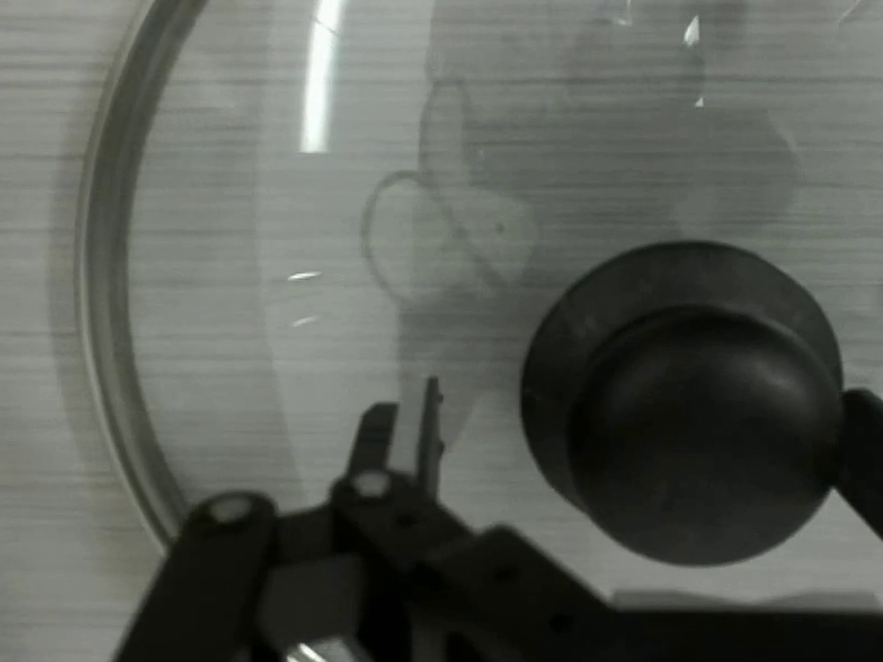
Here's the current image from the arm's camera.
Query: What's the grasp width for the dark round knob seen at <683, 373>?
Result: About 6.2 centimeters across.
